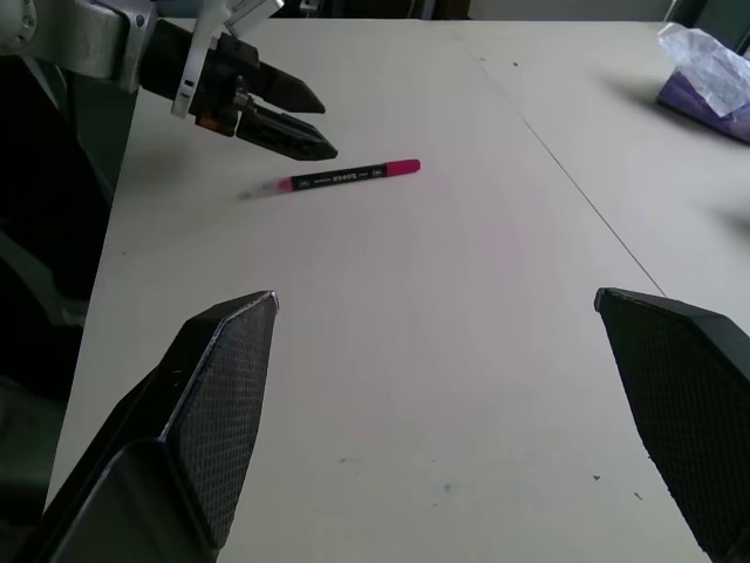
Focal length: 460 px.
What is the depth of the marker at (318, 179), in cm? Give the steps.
Real size: about 13.5 cm
Endpoints: (263, 188), (420, 164)
Size in the image = sqrt((420 - 263)^2 + (188 - 164)^2) = 159 px
Distance = focal length * real size / size in the image = 460 * 13.5 / 159 = 39.1 cm
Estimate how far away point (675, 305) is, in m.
0.082
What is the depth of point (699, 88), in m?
0.482
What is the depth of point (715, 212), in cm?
39.7
